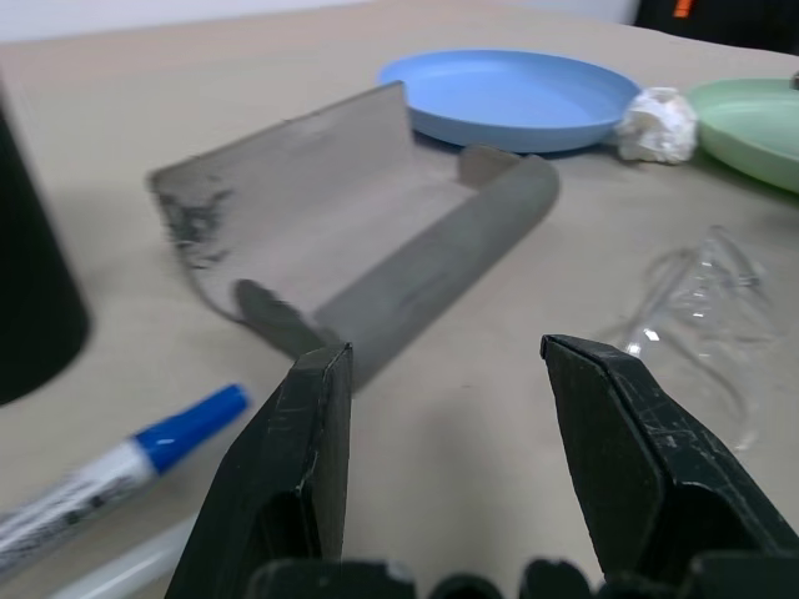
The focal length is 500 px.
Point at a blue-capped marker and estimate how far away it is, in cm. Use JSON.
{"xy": [119, 462], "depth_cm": 11.9}
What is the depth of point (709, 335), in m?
0.176
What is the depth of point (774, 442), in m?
0.143
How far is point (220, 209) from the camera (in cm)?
18.8
